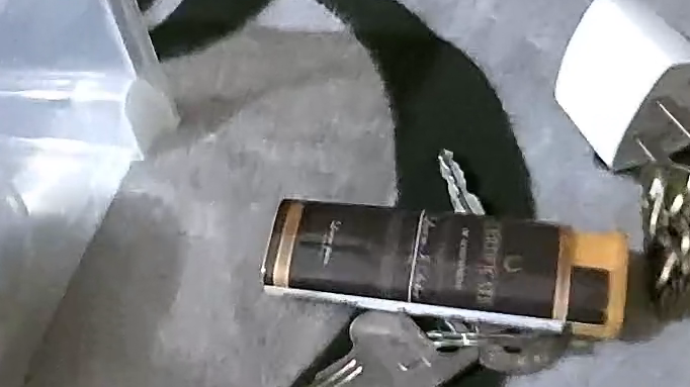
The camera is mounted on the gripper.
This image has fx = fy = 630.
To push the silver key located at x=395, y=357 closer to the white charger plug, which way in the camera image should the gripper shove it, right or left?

Right

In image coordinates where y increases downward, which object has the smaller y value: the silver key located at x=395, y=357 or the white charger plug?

The white charger plug

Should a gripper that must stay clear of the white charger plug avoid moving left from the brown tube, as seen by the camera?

No

